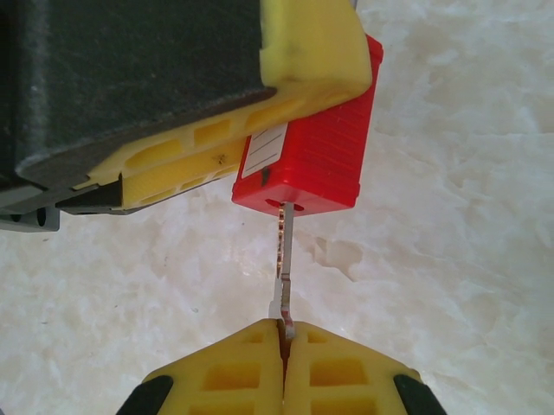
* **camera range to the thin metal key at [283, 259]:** 3.7 inches
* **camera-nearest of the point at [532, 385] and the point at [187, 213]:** The point at [532, 385]
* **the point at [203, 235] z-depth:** 12.2 inches
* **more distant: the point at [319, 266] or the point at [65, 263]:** The point at [65, 263]
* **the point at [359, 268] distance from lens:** 10.4 inches
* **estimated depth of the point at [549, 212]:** 9.4 inches
